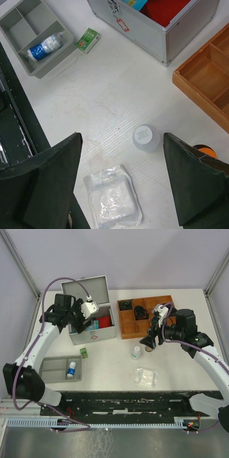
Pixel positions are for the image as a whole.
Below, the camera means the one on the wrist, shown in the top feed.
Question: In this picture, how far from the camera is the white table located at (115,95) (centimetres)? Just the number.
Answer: 41.4

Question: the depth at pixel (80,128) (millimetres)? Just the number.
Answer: 417

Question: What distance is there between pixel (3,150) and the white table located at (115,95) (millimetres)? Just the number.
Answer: 295

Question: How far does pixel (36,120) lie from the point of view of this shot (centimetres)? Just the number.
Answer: 46.0

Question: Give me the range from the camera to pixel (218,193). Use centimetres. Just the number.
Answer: 6.2

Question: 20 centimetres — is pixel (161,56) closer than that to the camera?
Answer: No.

